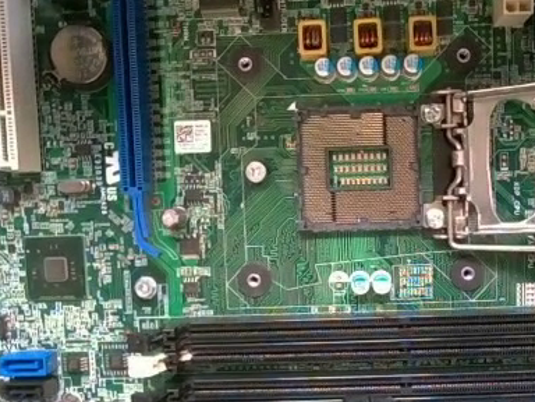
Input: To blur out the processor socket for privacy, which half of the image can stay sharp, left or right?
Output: left
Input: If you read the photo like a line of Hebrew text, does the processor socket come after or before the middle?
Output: before
